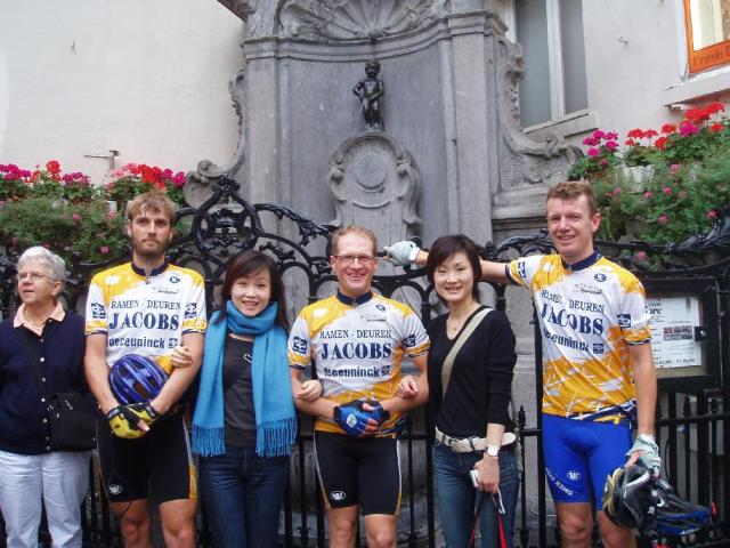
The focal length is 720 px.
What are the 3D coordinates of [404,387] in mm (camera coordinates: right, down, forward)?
(154, 444, 2824)

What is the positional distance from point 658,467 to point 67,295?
10.3 feet

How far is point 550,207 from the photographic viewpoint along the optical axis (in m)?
2.90

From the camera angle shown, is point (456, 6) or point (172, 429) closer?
point (172, 429)

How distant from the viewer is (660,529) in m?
2.59

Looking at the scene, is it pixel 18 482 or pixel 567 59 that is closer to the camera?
pixel 18 482

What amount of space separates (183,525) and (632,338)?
1.89m

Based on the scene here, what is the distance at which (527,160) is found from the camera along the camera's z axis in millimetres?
6371

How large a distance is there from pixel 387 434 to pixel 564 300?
0.88m

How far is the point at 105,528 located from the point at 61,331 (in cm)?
122

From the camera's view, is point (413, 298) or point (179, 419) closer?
point (179, 419)

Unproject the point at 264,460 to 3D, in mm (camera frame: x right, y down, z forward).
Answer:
(-400, 738, 2857)

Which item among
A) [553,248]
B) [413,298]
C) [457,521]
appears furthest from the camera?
[413,298]

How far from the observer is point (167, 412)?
2.90 metres

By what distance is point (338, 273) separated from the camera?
2.98 metres

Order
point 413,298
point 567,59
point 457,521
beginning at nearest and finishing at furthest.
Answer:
point 457,521 < point 413,298 < point 567,59

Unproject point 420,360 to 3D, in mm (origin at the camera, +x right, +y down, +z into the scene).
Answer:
(226, 352, 2947)

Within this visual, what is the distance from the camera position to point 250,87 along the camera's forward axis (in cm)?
713

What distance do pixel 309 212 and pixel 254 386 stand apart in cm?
453

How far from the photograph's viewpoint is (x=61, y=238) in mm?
6465

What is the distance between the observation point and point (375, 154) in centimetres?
693

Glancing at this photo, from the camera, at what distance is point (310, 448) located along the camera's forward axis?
4.22m

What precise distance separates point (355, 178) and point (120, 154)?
299cm
